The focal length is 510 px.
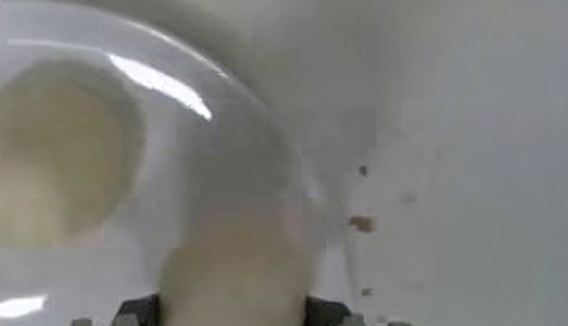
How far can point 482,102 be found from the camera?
0.360m

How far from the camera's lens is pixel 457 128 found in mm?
353

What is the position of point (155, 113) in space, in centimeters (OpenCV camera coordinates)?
(-7.2, -2.8, 27.9)

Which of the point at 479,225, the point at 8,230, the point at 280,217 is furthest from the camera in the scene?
the point at 479,225

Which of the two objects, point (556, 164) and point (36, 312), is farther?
point (556, 164)

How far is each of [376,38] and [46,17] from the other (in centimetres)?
19.9

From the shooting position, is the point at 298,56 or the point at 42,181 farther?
the point at 298,56

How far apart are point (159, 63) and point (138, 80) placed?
0.016 m

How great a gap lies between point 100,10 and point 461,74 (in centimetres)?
23.1

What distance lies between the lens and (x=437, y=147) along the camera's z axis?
0.347 meters

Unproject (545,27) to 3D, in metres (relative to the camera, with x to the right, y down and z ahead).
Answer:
(0.172, -0.090, 0.375)

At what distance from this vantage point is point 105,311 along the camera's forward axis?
0.897 feet

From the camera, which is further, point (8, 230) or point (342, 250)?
point (342, 250)

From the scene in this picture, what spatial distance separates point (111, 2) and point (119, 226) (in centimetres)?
12.8

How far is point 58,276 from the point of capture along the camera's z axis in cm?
26.7

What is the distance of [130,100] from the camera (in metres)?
0.275

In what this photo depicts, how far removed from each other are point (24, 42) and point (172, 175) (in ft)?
0.349

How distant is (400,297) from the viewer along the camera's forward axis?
334mm

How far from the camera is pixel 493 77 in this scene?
363 mm

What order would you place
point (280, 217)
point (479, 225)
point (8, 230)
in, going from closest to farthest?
point (8, 230) → point (280, 217) → point (479, 225)

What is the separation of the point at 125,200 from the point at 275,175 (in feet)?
0.292

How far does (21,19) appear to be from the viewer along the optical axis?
25.8 cm

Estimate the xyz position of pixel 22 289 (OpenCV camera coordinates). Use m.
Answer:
(-0.144, 0.070, 0.260)
